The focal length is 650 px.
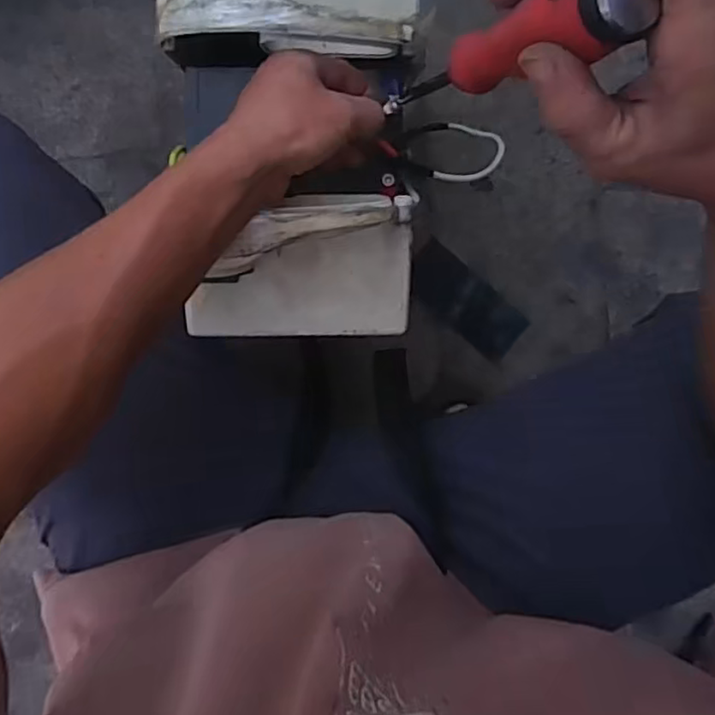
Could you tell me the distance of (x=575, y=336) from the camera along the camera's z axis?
773 mm

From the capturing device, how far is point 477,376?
0.764 m

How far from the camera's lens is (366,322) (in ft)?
1.509

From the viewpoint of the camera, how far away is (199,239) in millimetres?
317

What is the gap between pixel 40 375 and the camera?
0.847 feet

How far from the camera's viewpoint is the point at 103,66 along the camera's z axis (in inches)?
26.78

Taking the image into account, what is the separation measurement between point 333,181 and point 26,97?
1.550 ft

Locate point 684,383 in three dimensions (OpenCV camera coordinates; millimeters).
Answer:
(196, 11, 409)

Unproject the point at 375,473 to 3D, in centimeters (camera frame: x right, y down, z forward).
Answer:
(1.2, 7.9, 50.0)

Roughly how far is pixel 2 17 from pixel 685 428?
0.768 metres

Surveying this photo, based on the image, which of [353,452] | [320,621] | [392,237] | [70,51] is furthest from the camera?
[70,51]

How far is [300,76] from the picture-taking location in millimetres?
341

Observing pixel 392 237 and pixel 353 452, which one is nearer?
pixel 392 237

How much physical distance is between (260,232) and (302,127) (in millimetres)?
68

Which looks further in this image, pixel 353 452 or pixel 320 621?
pixel 353 452

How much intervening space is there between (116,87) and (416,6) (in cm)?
43.6

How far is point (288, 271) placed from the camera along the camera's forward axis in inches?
17.23

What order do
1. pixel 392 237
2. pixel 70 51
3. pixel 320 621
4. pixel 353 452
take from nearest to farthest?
pixel 320 621 → pixel 392 237 → pixel 353 452 → pixel 70 51

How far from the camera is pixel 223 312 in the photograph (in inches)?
17.69

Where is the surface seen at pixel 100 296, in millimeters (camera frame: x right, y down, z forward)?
(-111, -28, 277)

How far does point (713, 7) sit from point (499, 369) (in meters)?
0.590

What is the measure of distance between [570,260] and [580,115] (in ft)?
1.840
